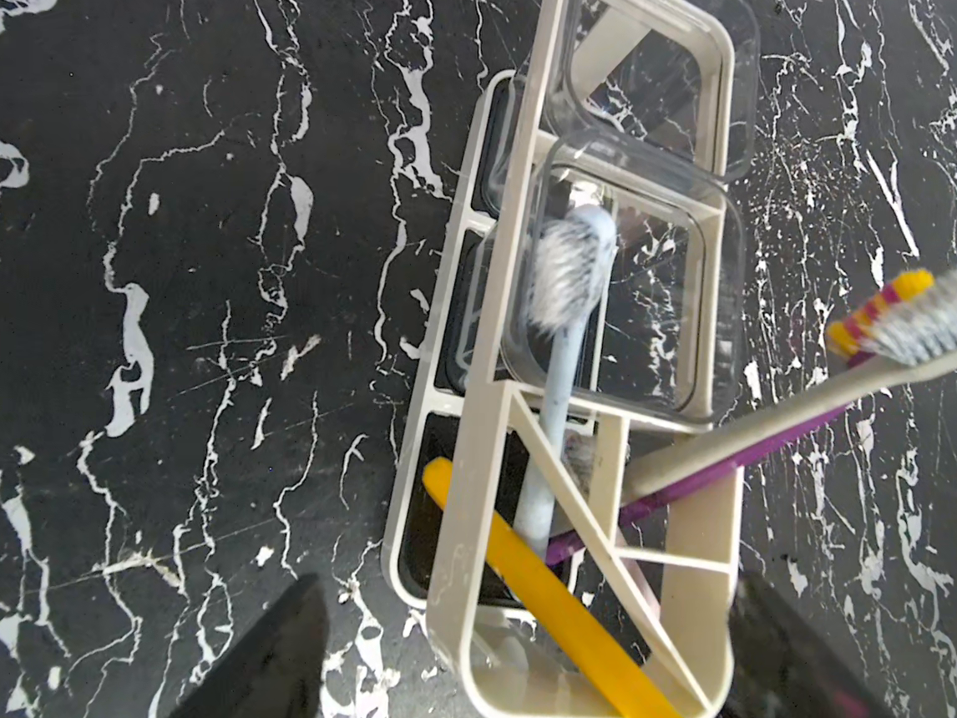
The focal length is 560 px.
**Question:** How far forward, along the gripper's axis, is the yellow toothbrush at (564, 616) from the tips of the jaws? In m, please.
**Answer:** 0.036 meters

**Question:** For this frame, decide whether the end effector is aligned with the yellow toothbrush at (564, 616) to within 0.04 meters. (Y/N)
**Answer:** N

